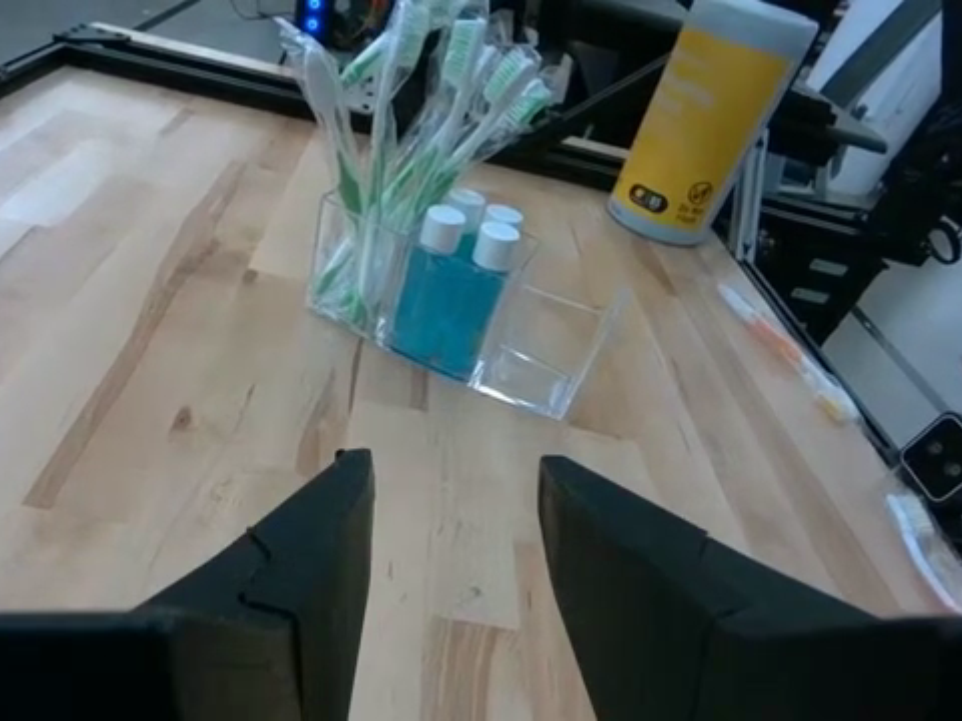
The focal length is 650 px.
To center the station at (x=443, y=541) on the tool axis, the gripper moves 0.8cm to the right and 10.6cm down.
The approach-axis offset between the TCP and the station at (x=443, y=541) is 13.3cm.
